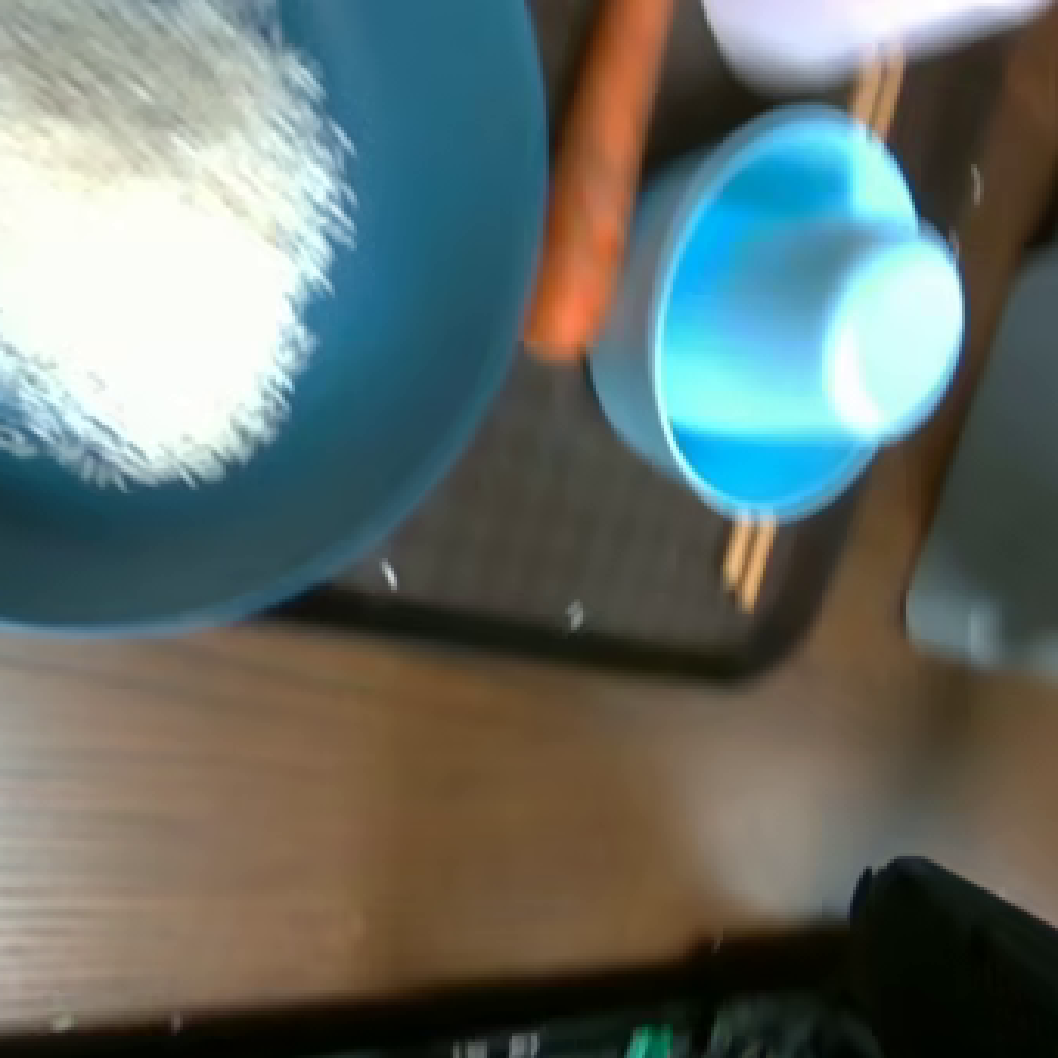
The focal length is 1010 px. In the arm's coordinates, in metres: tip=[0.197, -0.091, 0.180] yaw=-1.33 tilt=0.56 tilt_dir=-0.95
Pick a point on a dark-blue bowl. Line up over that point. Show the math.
Dark-blue bowl: at (13, 547)
Going straight down, the gripper lands at: (12, 532)
Error right in the picture ≈ 0.000 m
Error up in the picture ≈ -0.004 m
Picture right, in the arm's axes = (cos(yaw), sin(yaw)) = (cos(-1.33), sin(-1.33)) = (0.238, -0.971)
Picture up, in the arm's axes = (-sin(yaw), cos(yaw)) = (0.971, 0.238)
Move = error right × picture right + error up × picture up = 0.000 × (0.238, -0.971) + (-0.004) × (0.971, 0.238) = (-0.004, -0.001) m
New position = tip + move = (0.197, -0.091) + (-0.004, -0.001) = (0.193, -0.092) m
Length of the move = √((-0.004)² + (-0.001)²) = 0.004 m
Lined up before moving (within 0.02 m)? 0.004 < 0.02, so yes
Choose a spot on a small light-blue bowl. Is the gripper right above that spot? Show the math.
Small light-blue bowl: at (798, 165)
Going straight down, the gripper lands at: (12, 532)
Error right in the picture ≈ 0.232 m
Error up in the picture ≈ 0.093 m
Picture right, in the arm's axes = (cos(yaw), sin(yaw)) = (cos(-1.33), sin(-1.33)) = (0.238, -0.971)
Picture up, in the arm's axes = (-sin(yaw), cos(yaw)) = (0.971, 0.238)
Move = error right × picture right + error up × picture up = 0.232 × (0.238, -0.971) + 0.093 × (0.971, 0.238) = (0.146, -0.203) m
New position = tip + move = (0.197, -0.091) + (0.146, -0.203) = (0.343, -0.294) m
Length of the move = √(0.146² + (-0.203)²) = 0.250 m
Lined up (within 0.02 m)? 0.250 ≥ 0.02, so no
